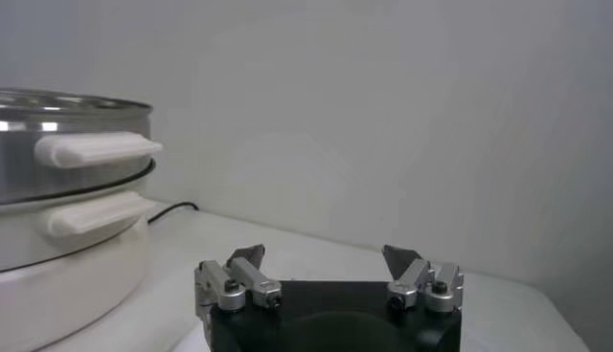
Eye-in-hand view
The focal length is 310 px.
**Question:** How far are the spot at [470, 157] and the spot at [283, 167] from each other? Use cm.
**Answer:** It's about 31.6 cm.

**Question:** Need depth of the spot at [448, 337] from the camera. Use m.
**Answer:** 0.132 m or so.

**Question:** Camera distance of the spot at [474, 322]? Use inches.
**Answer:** 15.8 in.

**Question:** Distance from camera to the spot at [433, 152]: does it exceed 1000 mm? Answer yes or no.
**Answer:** No.

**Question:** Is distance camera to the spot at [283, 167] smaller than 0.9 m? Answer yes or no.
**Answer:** Yes.

